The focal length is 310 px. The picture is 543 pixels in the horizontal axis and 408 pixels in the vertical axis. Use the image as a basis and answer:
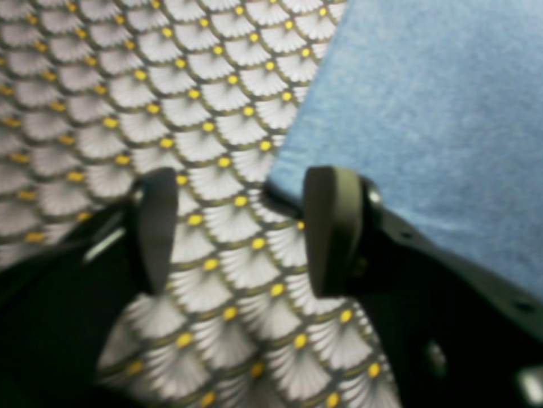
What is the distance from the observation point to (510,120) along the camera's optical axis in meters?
0.22

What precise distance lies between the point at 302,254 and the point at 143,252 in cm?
10.6

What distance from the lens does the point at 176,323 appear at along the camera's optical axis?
0.502 ft

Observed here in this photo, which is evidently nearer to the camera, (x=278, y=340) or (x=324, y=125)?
(x=278, y=340)

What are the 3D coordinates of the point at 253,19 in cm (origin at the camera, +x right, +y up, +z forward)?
(-1.4, 13.7, 22.9)

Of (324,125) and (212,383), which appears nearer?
(212,383)

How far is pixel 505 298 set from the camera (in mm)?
59

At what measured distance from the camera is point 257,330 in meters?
0.16

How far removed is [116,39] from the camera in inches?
8.28

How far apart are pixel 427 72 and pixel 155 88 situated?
187mm

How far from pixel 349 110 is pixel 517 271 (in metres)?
0.13

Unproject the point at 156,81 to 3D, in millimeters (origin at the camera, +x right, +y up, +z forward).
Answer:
(-78, 83, 202)

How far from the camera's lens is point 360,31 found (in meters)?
0.23

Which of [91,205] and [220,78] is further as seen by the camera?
[220,78]

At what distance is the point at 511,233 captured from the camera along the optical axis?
0.621ft

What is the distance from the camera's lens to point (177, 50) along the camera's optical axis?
8.37 inches

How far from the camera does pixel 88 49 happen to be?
20.5 cm

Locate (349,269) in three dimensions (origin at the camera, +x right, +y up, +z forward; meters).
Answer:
(0.022, -0.019, 0.090)

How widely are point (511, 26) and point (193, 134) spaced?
0.829ft

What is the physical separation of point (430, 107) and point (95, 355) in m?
0.23

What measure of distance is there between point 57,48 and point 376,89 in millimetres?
223
